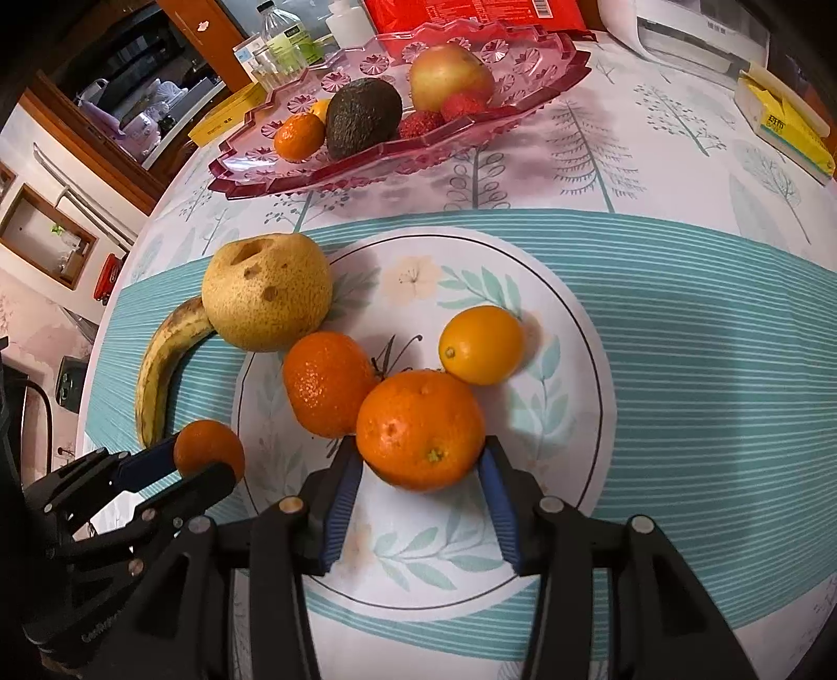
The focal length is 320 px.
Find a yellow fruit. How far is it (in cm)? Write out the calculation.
Position in the image: (484, 341)
Edge pixels: (447, 324), (518, 365)
Size in pixels = √((518 − 447)² + (365 − 324)²) = 82 px
Physical size ≈ 3.1 cm
Depth = focal length × physical size / size in pixels = 320 × 3.1 / 82 = 12.1 cm
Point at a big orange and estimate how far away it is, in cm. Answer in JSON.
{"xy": [419, 423], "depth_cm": 10.0}
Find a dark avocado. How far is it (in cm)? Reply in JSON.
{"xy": [364, 112], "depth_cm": 16.9}
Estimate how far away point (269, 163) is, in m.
0.190
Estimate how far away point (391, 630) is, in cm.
10.9
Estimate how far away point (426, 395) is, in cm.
10.3
